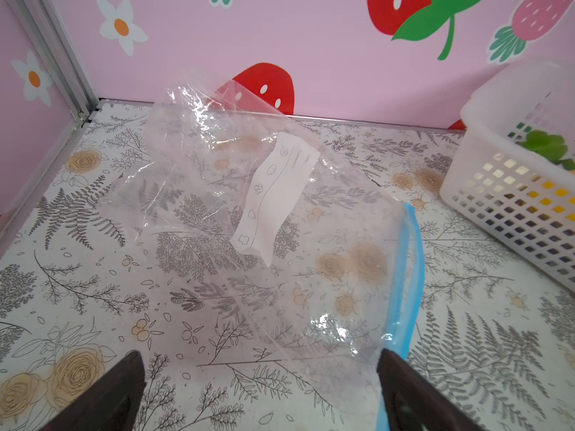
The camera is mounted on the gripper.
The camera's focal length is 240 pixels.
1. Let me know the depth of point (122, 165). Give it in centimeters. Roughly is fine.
29cm
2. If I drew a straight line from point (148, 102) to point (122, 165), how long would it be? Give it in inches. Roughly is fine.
6in
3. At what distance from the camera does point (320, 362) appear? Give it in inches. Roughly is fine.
8in
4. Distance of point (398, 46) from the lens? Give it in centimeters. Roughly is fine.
38cm
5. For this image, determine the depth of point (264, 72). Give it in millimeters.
390mm
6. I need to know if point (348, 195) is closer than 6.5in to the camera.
No
